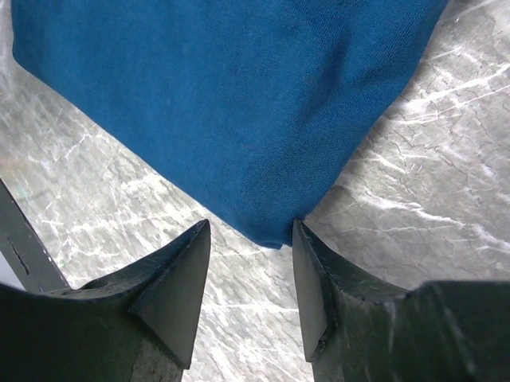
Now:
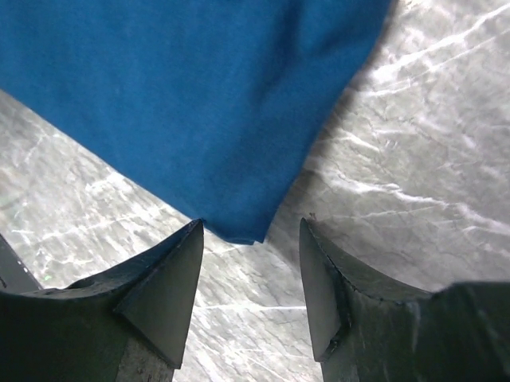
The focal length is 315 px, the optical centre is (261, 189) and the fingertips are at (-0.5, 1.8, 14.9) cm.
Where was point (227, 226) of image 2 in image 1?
[260, 230]
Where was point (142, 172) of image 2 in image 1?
[184, 176]
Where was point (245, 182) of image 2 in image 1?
[281, 192]
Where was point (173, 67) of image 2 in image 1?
[226, 86]
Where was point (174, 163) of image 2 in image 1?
[217, 170]
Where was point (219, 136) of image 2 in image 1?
[263, 150]
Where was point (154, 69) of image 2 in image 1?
[207, 86]
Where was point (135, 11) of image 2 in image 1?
[195, 34]
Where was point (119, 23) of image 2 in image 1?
[179, 43]
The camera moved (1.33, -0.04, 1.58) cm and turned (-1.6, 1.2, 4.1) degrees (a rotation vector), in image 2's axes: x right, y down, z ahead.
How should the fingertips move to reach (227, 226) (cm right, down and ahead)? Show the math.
Same point in image 1: (260, 230)
Lens distortion: small
Corrected for the turn = (260, 230) rotated by (1.6, -1.2, -4.1) degrees = (256, 221)
Shift in x = 256 - 227 = 29 px
Pixels from centre = 256 - 261 = -5 px
Depth = (focal length × move right - pixels from centre × move ahead) / shift = (315 × 1.33 - (-5) × 1.58) / 29 = (418.95 - (-7.9)) / 29 = 426.85 / 29 = 14.7 cm
Right of the camera = (x - centre x) × depth / focal length = (227 - 261) × 14.7 / 315 = -1.6 cm
Down from the camera = (y - centre y) × depth / focal length = (226 - 189) × 14.7 / 315 = 1.7 cm
Offset = (right, down, depth) - fingertips = (-1.6, 1.7, 14.7) - (-0.5, 1.8, 14.9) = (-1.1, -0.1, -0.2) cm
Between the fingers? yes
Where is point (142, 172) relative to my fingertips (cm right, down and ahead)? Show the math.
Same point in image 1: (184, 176)
Lens distortion: small
Corrected for the turn = (184, 176) rotated by (1.6, -1.2, -4.1) degrees = (176, 173)
Shift in x = 176 - 142 = 34 px
Pixels from centre = 176 - 261 = -85 px
Depth = (focal length × move right - pixels from centre × move ahead) / shift = (315 × 1.33 - (-85) × 1.58) / 34 = (418.95 - (-134.3)) / 34 = 553.25 / 34 = 16.3 cm
Right of the camera = (x - centre x) × depth / focal length = (142 - 261) × 16.3 / 315 = -6.2 cm
Down from the camera = (y - centre y) × depth / focal length = (172 - 189) × 16.3 / 315 = -0.9 cm
Offset = (right, down, depth) - fingertips = (-6.2, -0.9, 16.3) - (-0.5, 1.8, 14.9) = (-5.7, -2.7, 1.4) cm
Between the fingers? no
